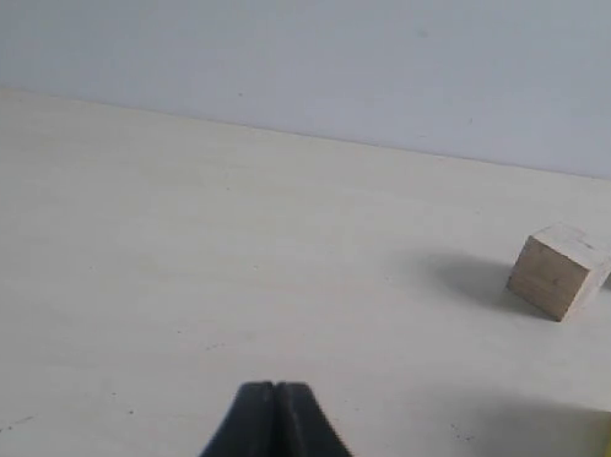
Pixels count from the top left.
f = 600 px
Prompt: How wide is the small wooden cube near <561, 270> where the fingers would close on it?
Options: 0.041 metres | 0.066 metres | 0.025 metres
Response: 0.066 metres

